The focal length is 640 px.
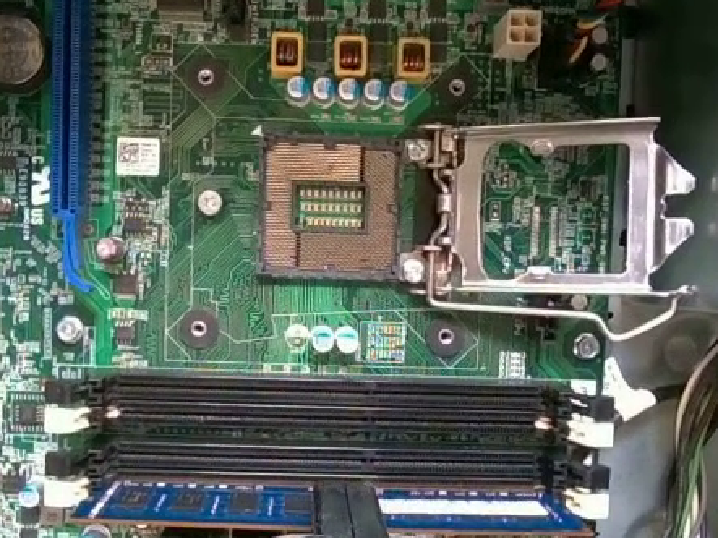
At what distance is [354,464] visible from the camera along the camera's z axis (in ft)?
0.621

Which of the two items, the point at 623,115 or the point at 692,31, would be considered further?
the point at 623,115

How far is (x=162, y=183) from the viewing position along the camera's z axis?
0.189 m

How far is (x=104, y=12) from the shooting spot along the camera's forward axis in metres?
0.188

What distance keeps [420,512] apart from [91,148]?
0.143m

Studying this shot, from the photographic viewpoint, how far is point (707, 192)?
0.568ft

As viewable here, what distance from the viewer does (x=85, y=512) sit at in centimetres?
16.5

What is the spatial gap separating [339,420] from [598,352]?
83 mm

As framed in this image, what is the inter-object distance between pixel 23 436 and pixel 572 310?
0.170 metres

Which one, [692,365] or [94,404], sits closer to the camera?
[94,404]

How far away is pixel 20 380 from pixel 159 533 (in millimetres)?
63

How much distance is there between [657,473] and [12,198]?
22.2cm

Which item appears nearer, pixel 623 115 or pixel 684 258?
pixel 684 258

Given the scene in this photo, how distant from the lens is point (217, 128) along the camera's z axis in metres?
0.191

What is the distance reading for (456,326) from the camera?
0.199 meters

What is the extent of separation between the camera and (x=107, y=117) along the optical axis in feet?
0.616

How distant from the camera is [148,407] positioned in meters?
0.183

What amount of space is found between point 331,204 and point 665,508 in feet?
0.486

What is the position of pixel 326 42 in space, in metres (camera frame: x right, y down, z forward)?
(-0.010, -0.067, 0.194)

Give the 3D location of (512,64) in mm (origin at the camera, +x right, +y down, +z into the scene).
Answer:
(46, -61, 201)

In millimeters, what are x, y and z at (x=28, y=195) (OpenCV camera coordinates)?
(-99, -22, 185)
